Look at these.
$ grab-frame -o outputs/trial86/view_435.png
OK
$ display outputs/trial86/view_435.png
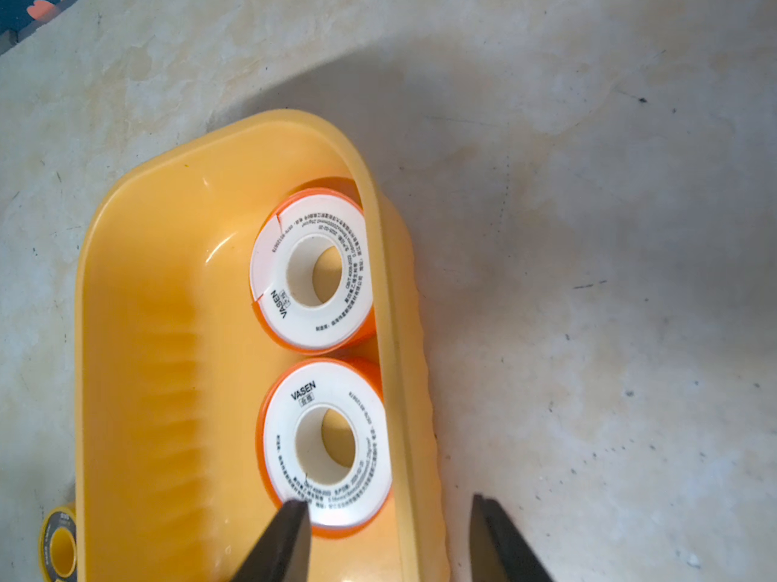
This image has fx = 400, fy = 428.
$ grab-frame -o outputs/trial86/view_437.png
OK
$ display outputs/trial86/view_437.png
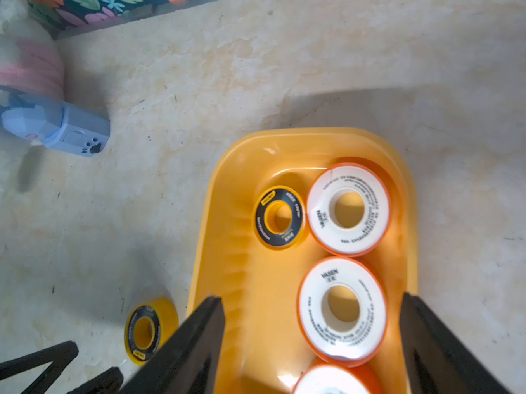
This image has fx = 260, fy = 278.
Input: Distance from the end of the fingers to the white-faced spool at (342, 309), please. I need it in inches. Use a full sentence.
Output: From the end effector fingertips to the white-faced spool at (342, 309) it is 5.6 in.
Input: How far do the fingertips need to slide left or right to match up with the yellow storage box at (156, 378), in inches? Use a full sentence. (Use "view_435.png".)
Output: Taken left-right from the claw, the yellow storage box at (156, 378) is located 4.6 in to the left.
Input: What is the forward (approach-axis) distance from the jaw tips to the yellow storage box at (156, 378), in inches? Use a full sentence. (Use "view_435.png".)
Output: For the fingertips to be even with the yellow storage box at (156, 378), the arm must advance 4.3 in.
